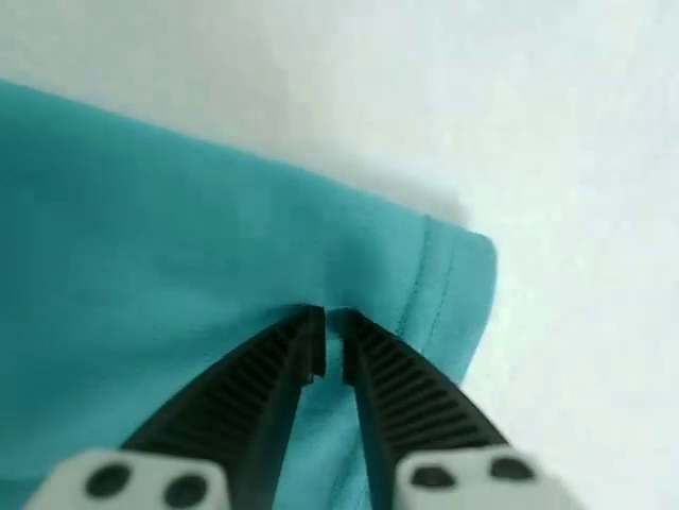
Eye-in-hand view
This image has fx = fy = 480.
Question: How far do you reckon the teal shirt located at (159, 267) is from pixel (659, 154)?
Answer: My estimate is 5.7 in.

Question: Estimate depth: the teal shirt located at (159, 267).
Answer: It's roughly 5.3 in from the lens.

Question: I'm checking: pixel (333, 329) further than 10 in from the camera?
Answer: no

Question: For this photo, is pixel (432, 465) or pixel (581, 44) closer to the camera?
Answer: It's pixel (432, 465).

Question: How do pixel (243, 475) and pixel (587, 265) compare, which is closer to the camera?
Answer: That's pixel (243, 475).

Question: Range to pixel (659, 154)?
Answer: Pixel (659, 154) sits about 5.4 in away.

